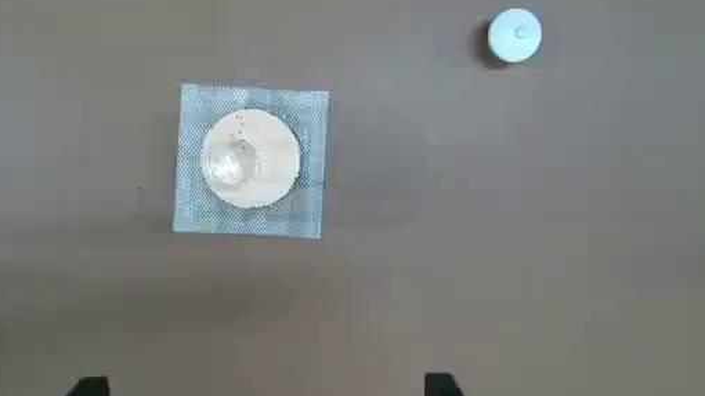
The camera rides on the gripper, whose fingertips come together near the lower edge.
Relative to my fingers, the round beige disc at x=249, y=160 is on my left.
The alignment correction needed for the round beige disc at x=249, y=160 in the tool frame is 36 millimeters to the left and 46 millimeters up.
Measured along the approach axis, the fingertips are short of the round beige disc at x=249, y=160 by 296 millimeters.
